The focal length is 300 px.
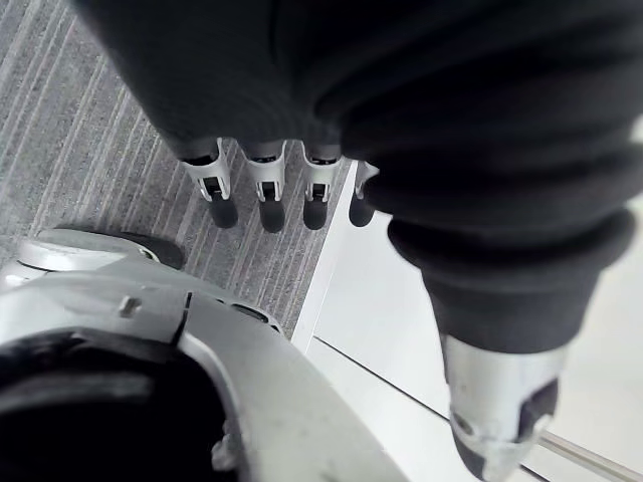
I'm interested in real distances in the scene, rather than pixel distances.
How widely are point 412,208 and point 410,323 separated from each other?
31.2cm

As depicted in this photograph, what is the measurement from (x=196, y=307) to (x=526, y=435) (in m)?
0.094

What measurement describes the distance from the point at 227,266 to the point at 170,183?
169 millimetres

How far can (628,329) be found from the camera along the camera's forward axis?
0.178m

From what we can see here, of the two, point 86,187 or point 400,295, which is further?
point 86,187

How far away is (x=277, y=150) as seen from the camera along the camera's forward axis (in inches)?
5.92

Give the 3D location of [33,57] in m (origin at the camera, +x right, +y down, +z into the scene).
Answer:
(-0.420, -0.277, 0.427)

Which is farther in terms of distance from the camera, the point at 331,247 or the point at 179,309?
the point at 331,247

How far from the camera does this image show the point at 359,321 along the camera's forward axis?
0.453m

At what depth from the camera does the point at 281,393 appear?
6.1 centimetres

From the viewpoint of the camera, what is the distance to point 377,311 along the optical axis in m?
0.419

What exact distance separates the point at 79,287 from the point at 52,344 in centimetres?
3.6

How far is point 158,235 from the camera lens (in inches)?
19.98

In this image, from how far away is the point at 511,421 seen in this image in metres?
0.078

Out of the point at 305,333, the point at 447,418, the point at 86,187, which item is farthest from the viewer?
the point at 305,333

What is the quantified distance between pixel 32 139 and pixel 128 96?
0.144 meters

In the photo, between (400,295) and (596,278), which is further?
(400,295)

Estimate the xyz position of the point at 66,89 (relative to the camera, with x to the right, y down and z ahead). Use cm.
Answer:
(-38.4, -23.8, 44.5)

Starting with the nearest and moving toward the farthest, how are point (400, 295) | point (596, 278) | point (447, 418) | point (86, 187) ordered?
point (596, 278) → point (447, 418) → point (400, 295) → point (86, 187)

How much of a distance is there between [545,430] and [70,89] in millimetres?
677

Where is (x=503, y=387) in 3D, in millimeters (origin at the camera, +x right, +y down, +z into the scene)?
(43, 33, 75)

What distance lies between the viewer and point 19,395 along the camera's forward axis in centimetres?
7.7

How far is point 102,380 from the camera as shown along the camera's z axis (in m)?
0.088
